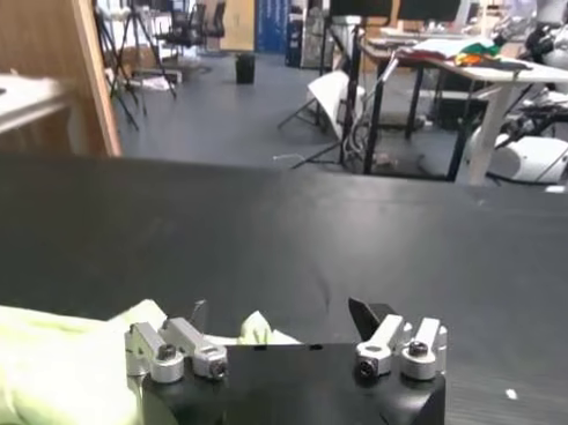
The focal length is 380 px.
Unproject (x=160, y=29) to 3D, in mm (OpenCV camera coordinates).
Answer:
(-1842, -2716, 5562)

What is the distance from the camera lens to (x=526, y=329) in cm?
29.6

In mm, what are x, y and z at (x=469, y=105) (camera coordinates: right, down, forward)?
(937, -542, 1992)

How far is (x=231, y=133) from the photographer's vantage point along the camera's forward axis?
3.19 m

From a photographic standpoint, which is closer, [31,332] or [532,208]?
[31,332]

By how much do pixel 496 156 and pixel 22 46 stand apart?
254.7 centimetres

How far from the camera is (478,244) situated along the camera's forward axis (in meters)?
0.40

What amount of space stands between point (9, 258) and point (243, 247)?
8.68 inches

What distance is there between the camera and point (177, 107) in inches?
150.54

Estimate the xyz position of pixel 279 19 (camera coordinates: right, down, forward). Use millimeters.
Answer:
(-92, -3378, 6683)

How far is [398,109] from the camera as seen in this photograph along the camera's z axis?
3.80 meters

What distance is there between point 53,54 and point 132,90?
3.05 metres

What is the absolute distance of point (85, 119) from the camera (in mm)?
1132

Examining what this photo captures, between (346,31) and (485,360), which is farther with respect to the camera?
(346,31)

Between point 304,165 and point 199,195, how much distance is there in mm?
2165

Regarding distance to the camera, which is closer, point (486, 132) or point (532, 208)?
point (532, 208)

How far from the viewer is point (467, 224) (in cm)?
42.7

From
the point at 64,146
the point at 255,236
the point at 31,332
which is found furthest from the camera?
the point at 64,146

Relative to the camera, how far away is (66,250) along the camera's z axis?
1.163 ft

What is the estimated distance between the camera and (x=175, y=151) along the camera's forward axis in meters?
2.80

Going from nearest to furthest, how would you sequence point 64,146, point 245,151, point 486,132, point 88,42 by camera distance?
point 88,42 < point 64,146 < point 486,132 < point 245,151

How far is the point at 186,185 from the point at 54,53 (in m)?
1.16

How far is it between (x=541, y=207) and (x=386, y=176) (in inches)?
79.24
